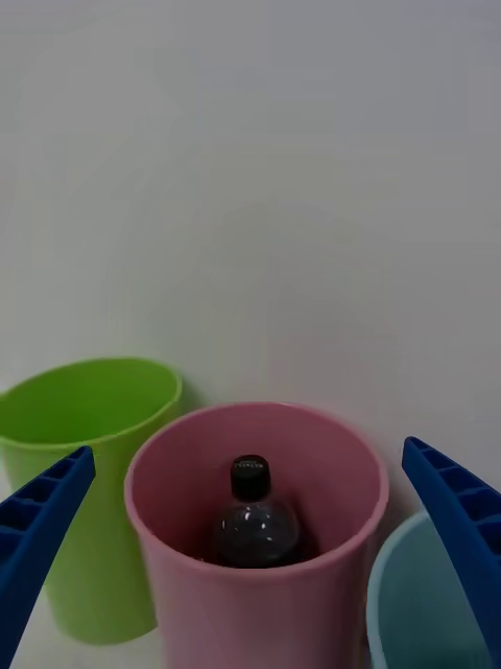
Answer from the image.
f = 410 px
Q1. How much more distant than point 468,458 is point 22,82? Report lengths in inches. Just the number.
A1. 5.9

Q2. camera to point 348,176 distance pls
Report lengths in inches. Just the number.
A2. 10.4

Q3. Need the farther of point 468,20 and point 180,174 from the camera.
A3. point 180,174

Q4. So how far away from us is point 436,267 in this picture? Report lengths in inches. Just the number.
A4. 9.8

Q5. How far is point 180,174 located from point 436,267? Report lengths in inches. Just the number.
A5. 8.6

